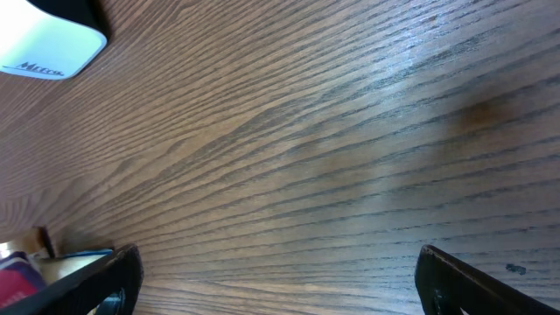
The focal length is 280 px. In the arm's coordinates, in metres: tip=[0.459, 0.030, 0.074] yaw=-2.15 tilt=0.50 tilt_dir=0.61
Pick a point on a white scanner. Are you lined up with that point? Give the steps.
White scanner: at (53, 38)
Going straight down, the gripper lands at: (340, 186)
Offset right in the image ≈ -0.210 m
Offset up in the image ≈ 0.089 m
Image right, in the arm's axes = (cos(yaw), sin(yaw)) = (cos(-2.15), sin(-2.15)) = (-0.547, -0.837)
Image up, in the arm's axes = (-sin(yaw), cos(yaw)) = (0.837, -0.547)
Move = offset right × image right + offset up × image up = -0.210 × (-0.547, -0.837) + 0.089 × (0.837, -0.547) = (0.189, 0.127) m
Target = tip + move = (0.459, 0.030) + (0.189, 0.127) = (0.648, 0.157) m
Length of the move = √(0.189² + 0.127²) = 0.228 m
Lined up (within 0.02 m)? 0.228 ≥ 0.02, so no
